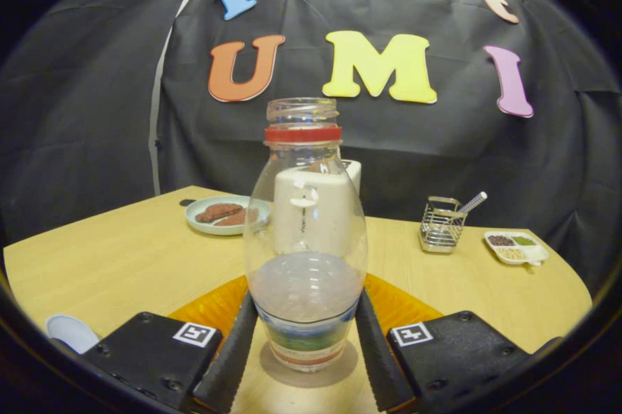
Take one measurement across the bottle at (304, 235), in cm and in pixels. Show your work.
Actual size ≈ 5.7 cm
Edges: (243, 235), (366, 235)
Size in pixels = 366 − 243 = 123 px
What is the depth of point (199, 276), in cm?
32.3
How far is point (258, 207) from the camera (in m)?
0.099
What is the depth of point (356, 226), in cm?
10.0
